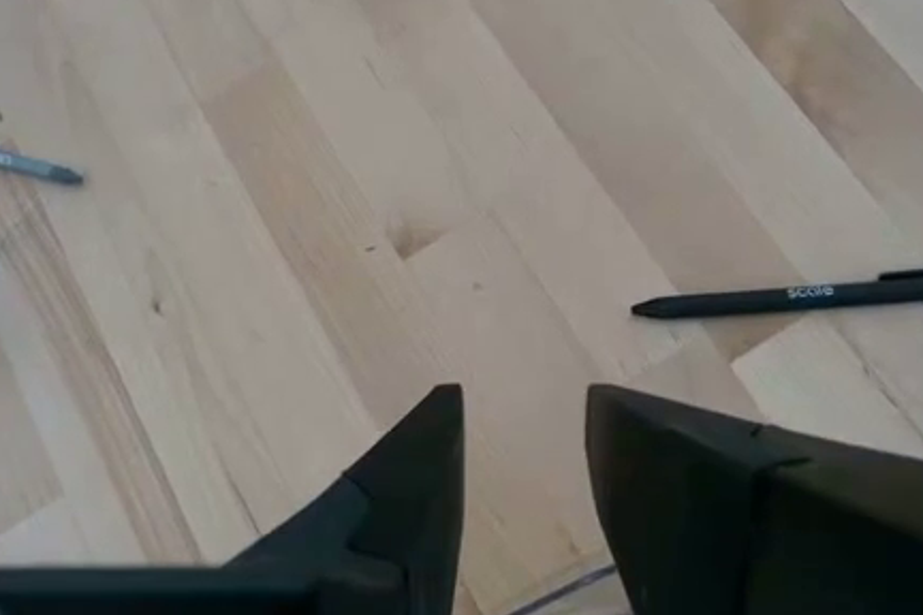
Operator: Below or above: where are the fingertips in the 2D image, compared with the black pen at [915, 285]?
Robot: below
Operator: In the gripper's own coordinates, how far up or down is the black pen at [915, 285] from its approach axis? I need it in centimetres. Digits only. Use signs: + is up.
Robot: -4
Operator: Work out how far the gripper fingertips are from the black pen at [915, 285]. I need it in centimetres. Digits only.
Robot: 24
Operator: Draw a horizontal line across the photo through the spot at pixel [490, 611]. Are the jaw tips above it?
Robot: yes
